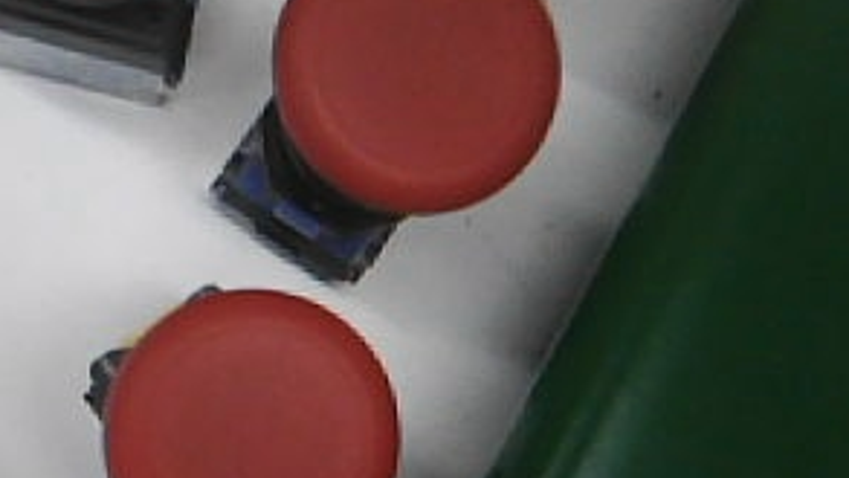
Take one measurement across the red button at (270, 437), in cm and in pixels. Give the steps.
Actual size ≈ 3.9 cm
Edge pixels: (105, 437), (398, 437)
Size in the image = 398 - 105 = 293 px
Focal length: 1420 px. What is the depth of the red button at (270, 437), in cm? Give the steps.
Depth = focal length · actual size / size in the image = 1420 · 3.9 / 293 = 18.9 cm
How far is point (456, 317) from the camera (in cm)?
26.1
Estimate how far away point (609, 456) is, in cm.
19.9
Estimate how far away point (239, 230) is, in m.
0.258
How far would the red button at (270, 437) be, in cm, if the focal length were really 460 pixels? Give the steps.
Depth = focal length · actual size / size in the image = 460 · 3.9 / 293 = 6.1 cm
